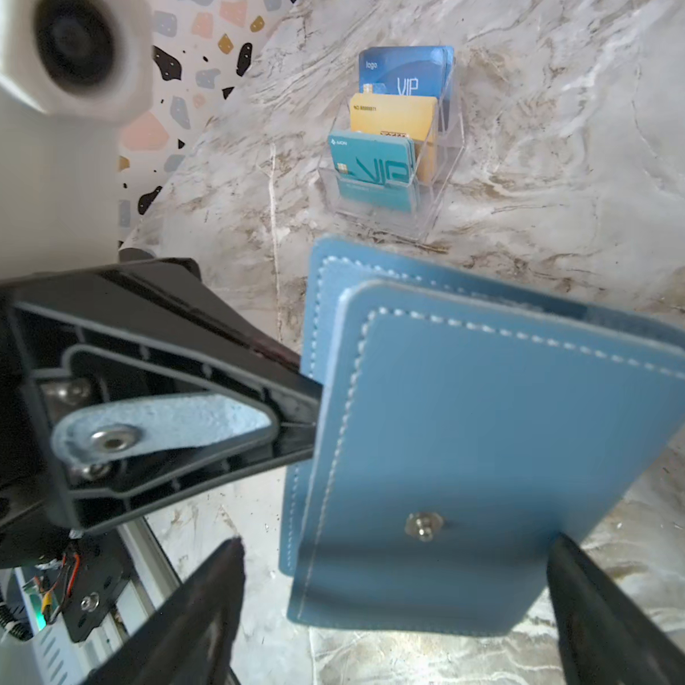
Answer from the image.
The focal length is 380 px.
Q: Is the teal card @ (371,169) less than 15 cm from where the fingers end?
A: no
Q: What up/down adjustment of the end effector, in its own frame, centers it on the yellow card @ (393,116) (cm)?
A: It's 10.1 cm up.
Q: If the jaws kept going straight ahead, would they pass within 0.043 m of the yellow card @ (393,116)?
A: no
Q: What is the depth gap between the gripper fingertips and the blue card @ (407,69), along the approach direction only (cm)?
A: The blue card @ (407,69) is 31.2 cm ahead.
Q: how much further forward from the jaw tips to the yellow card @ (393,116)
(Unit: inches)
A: About 11.7 in along the axis.
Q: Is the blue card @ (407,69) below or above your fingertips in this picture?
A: The blue card @ (407,69) appears above the fingertips in the picture.
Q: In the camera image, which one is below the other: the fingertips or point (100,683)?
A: In the camera image, point (100,683) is below the fingertips.
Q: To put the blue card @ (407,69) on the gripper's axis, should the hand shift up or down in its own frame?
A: It's up.
